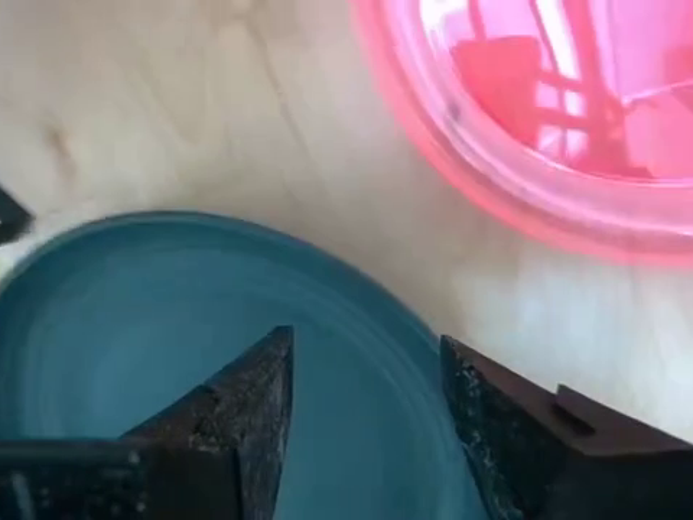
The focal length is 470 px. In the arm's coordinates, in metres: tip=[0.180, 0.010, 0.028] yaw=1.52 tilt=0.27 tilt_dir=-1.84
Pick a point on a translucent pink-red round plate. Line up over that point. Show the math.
Translucent pink-red round plate: at (583, 107)
Spot straight below the gripper: (379, 294)
Offset right in the image ≈ 0.048 m
Offset up in the image ≈ 0.054 m
Image right, in the arm's axes = (cos(yaw), sin(yaw)) = (cos(1.52), sin(1.52)) = (0.051, 0.999)
Image up, in the arm's axes = (-sin(yaw), cos(yaw)) = (-0.999, 0.051)
Move = offset right × image right + offset up × image up = 0.048 × (0.051, 0.999) + 0.054 × (-0.999, 0.051) = (-0.051, 0.051) m
Target = tip + move = (0.180, 0.010) + (-0.051, 0.051) = (0.129, 0.061) m
Length of the move = √((-0.051)² + 0.051²) = 0.072 m
Already lined up (within 0.02 m)? 0.072 ≥ 0.02, so no
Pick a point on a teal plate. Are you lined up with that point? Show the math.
Teal plate: at (137, 302)
Spot straight below the gripper: (379, 294)
Offset right in the image ≈ -0.085 m
Offset up in the image ≈ -0.011 m
Image right, in the arm's axes = (cos(yaw), sin(yaw)) = (cos(1.52), sin(1.52)) = (0.051, 0.999)
Image up, in the arm's axes = (-sin(yaw), cos(yaw)) = (-0.999, 0.051)
Move = offset right × image right + offset up × image up = -0.085 × (0.051, 0.999) + (-0.011) × (-0.999, 0.051) = (0.007, -0.085) m
Target = tip + move = (0.180, 0.010) + (0.007, -0.085) = (0.187, -0.075) m
Length of the move = √(0.007² + (-0.085)²) = 0.085 m
Lined up (within 0.02 m)? 0.085 ≥ 0.02, so no
